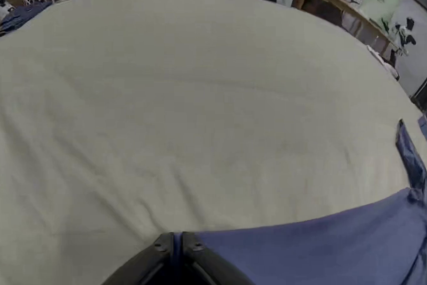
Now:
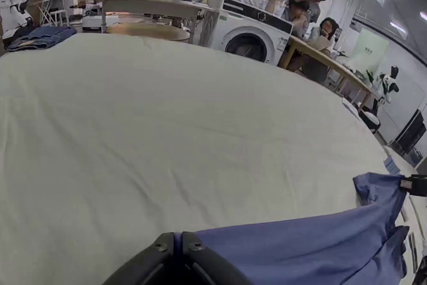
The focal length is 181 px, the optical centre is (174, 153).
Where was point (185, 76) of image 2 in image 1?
[184, 17]
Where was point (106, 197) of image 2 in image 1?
[67, 233]
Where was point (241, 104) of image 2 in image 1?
[268, 46]
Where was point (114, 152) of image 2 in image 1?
[76, 147]
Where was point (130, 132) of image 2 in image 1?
[101, 108]
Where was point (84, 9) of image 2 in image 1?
out of view
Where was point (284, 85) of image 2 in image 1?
[309, 27]
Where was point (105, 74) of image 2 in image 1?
[75, 35]
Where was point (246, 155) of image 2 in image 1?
[294, 123]
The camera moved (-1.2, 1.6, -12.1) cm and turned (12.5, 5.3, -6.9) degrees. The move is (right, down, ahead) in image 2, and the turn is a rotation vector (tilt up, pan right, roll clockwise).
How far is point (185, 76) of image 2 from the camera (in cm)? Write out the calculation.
Match in image 1: (184, 17)
Lens distortion: too large to triangulate
Estimated depth ≈ 46.6 cm
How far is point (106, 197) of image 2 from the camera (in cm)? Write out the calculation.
Match in image 1: (67, 233)
Lens distortion: too large to triangulate
Estimated depth ≈ 20.9 cm
